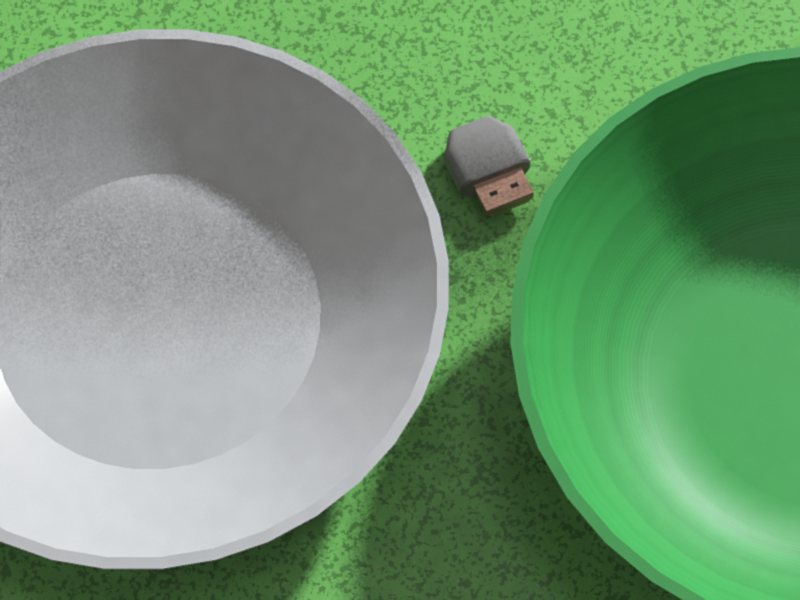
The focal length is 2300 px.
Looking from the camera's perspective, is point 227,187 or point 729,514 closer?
point 729,514

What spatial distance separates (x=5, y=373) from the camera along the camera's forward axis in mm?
603

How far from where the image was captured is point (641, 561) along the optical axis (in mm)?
544

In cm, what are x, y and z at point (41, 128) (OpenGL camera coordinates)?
(-9.7, 4.6, -62.3)

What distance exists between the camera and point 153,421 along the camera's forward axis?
0.597 metres

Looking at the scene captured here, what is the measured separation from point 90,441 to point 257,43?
4.61 inches

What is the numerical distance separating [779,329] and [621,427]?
0.053 metres

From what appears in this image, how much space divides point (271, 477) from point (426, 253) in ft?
0.233

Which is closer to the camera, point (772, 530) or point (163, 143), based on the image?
point (772, 530)

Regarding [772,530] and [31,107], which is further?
[31,107]

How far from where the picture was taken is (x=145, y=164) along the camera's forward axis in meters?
0.628

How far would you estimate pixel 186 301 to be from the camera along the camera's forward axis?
24.08 inches

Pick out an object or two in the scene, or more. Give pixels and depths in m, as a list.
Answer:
- plug [489,164]: 0.623 m

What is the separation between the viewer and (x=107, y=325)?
23.97 inches

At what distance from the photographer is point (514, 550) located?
1.919 feet

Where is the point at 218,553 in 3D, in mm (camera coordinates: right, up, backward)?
(-44, -62, -560)

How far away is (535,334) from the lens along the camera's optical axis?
1.892ft

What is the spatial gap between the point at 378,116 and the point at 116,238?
3.07 inches
